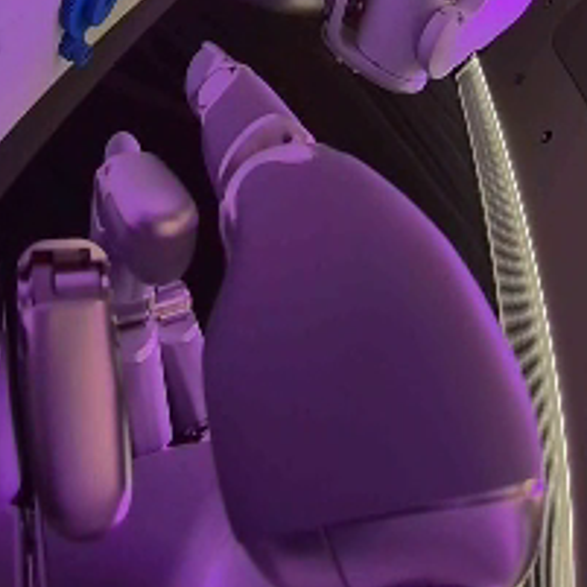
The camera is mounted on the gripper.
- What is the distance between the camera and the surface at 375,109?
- 153.5 cm
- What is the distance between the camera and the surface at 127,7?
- 32.9 cm
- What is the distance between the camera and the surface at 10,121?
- 22.0 cm
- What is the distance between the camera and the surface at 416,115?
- 176.8 cm
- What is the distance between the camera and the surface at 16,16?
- 15.0 cm
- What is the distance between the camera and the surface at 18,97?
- 21.3 cm
